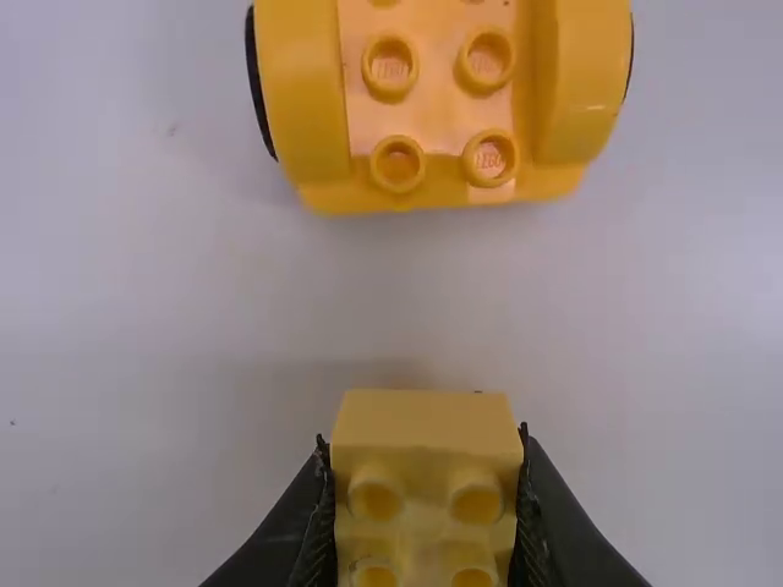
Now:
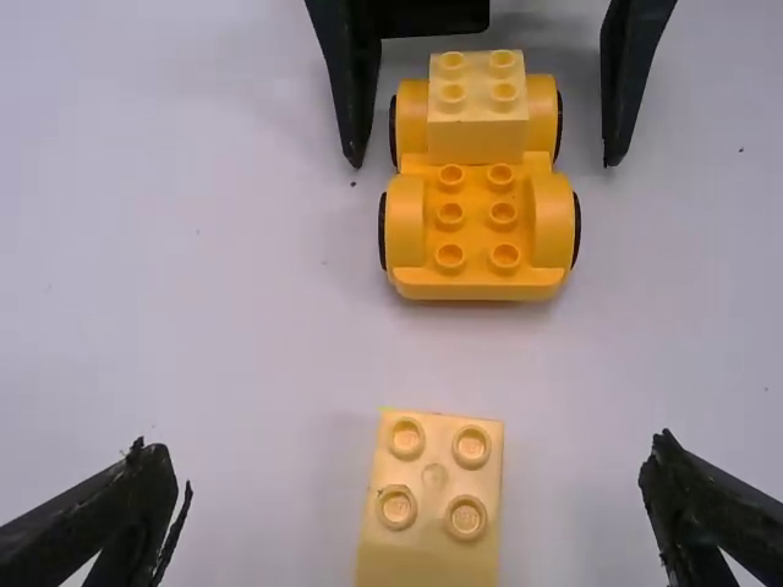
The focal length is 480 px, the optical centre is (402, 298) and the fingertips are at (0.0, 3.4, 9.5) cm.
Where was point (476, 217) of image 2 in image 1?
[438, 62]
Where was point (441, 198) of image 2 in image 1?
[366, 19]
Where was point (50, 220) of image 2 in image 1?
out of view
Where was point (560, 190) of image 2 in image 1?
[608, 5]
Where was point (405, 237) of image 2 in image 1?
[307, 120]
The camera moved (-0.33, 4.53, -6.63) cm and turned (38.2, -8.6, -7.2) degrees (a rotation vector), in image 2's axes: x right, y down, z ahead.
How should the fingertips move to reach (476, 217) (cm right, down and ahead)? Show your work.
In image 1: (438, 62)
Lens distortion: small
Corrected for the turn = (438, 62) rotated by (-38.2, 8.6, 7.2) degrees = (516, 409)
Parallax in y = 409 - 217 = 192 px
Pixels from centre = 409 - 298 = 111 px
Depth = (focal length · move down - pixels from centre · move ahead) / parallax = (480 · 4.53 - 111 · (-6.63)) / 192 = (2174.4 - (-735.93)) / 192 = 2910.33 / 192 = 15.2 cm
Right of the camera = (x - centre x) · depth / focal length = (476 - 402) · 15.2 / 480 = 2.3 cm
Down from the camera = (y - centre y) · depth / focal length = (217 - 298) · 15.2 / 480 = -2.6 cm
Offset = (right, down, depth) - fingertips = (2.3, -2.6, 15.2) - (0.0, 3.4, 9.5) = (2.3, -6.0, 5.7) cm
Is that point where the fingertips would close? no
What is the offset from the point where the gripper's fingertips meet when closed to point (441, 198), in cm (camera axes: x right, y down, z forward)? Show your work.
In image 1: (366, 19)
Lens distortion: small
Corrected for the turn = (366, 19) rotated by (-38.2, 8.6, 7.2) degrees = (452, 368)
Parallax in y = 368 - 198 = 170 px
Pixels from centre = 368 - 298 = 70 px
Depth = (focal length · move down - pixels from centre · move ahead) / parallax = (480 · 4.53 - 70 · (-6.63)) / 170 = (2174.4 - (-464.1)) / 170 = 2638.5 / 170 = 15.5 cm
Right of the camera = (x - centre x) · depth / focal length = (441 - 402) · 15.5 / 480 = 1.3 cm
Down from the camera = (y - centre y) · depth / focal length = (198 - 298) · 15.5 / 480 = -3.2 cm
Offset = (right, down, depth) - fingertips = (1.3, -3.2, 15.5) - (0.0, 3.4, 9.5) = (1.3, -6.6, 6.0) cm
Is that point where the fingertips would close? no
